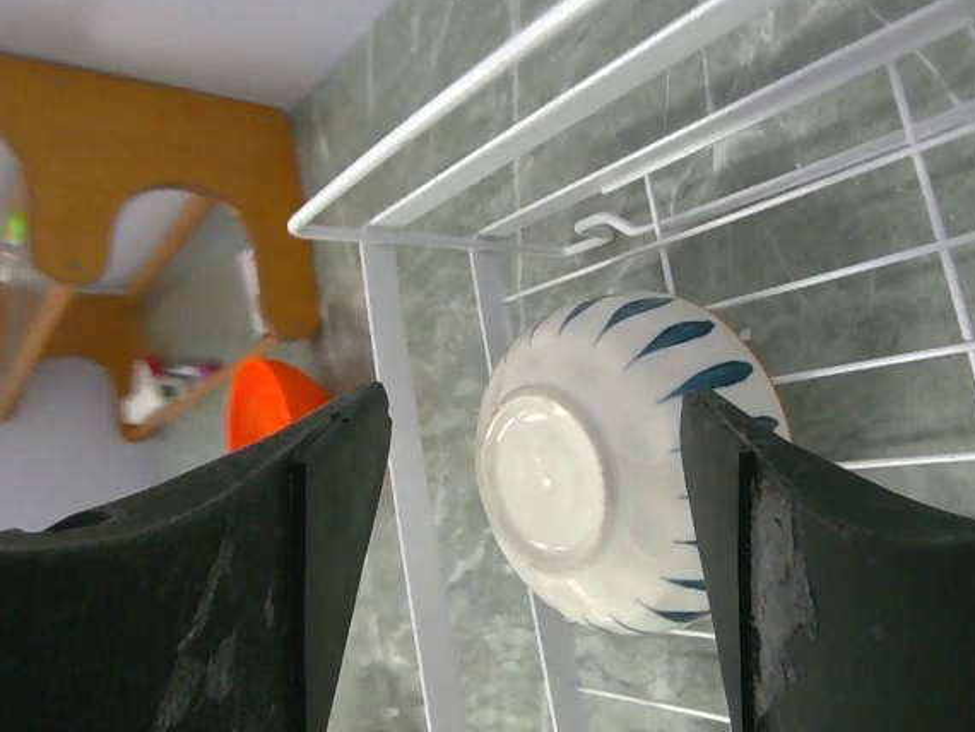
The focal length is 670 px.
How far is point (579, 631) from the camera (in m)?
0.326
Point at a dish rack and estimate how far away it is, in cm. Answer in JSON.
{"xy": [712, 23], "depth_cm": 15.0}
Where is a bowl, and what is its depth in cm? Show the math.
Pixel: (579, 474)
Endpoints: (549, 604), (687, 302)
Size in pixels = √((687 - 549)² + (604 - 302)²) = 332 px
Actual size ≈ 10.1 cm
Depth = focal length · actual size / size in pixels = 670 · 10.1 / 332 = 20.4 cm
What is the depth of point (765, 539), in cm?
9.4
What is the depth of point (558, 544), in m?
0.193
